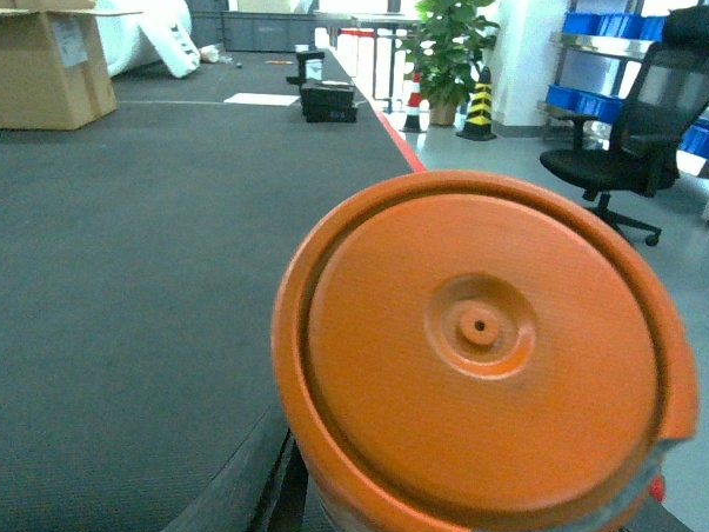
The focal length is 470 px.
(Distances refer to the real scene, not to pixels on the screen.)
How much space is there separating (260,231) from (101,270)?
0.693 ft

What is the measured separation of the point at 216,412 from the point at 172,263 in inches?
10.68

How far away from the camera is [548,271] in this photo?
63mm

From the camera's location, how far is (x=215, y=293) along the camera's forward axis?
0.53 metres

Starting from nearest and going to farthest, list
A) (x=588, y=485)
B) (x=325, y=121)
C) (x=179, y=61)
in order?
(x=588, y=485), (x=325, y=121), (x=179, y=61)

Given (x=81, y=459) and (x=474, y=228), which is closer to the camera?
(x=474, y=228)

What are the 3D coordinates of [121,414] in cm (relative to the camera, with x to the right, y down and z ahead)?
(-18.4, 11.8, 37.0)

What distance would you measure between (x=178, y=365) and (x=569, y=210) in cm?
41.5

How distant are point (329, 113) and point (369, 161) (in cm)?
33.8

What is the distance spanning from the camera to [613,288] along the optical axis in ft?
0.20

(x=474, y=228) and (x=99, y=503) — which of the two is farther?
(x=99, y=503)

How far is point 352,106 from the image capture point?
1.25 metres

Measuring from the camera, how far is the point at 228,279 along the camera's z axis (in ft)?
1.83

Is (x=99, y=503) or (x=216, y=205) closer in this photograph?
(x=99, y=503)

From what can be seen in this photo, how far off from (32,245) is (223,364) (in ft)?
1.25

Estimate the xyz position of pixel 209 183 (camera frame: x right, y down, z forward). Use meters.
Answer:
(-0.259, -0.148, 0.853)

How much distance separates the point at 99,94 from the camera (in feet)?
4.06

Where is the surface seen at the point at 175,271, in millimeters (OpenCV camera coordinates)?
(-215, 7, 571)

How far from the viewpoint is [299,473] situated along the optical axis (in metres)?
0.08

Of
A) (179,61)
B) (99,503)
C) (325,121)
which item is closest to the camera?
(99,503)

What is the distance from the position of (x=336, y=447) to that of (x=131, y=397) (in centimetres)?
38.1

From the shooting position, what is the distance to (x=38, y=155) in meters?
0.95

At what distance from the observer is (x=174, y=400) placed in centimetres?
38.4
